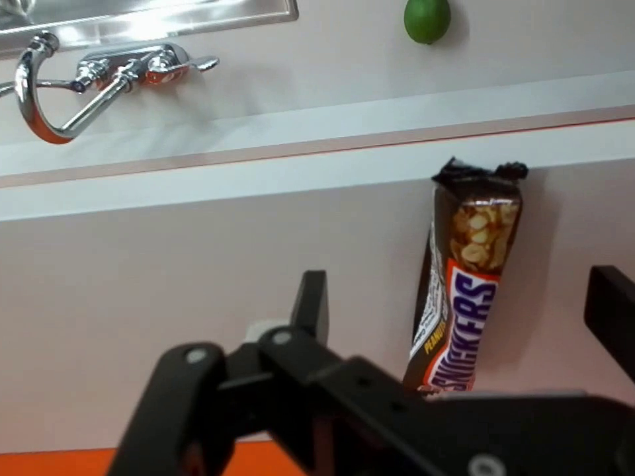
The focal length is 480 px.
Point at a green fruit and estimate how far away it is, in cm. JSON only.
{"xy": [424, 34], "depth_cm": 60.6}
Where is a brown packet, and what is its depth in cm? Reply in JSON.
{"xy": [477, 202], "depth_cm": 16.2}
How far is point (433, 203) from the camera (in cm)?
17.8
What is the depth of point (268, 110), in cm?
71.4
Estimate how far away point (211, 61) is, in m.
0.588
